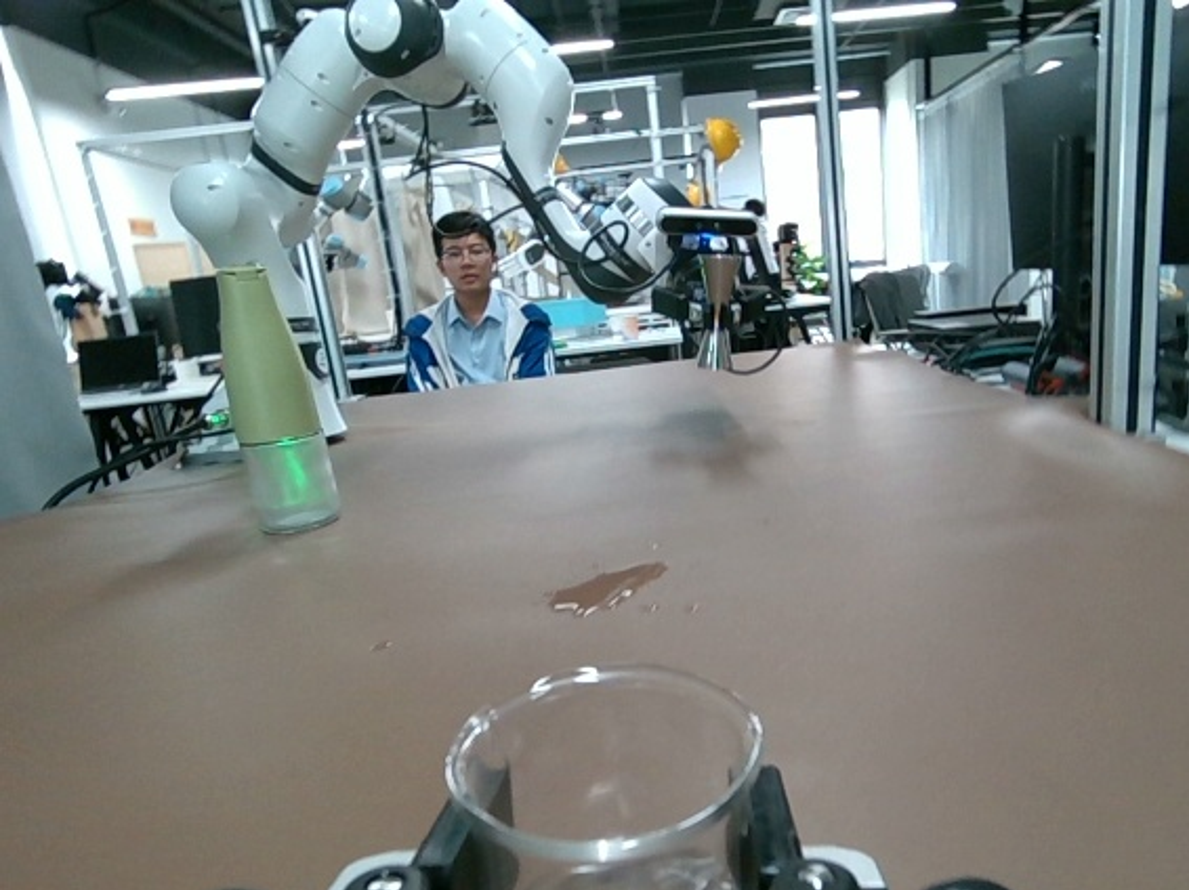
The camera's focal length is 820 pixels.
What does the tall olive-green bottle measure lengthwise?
9.1 inches
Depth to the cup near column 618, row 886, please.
4.8 inches
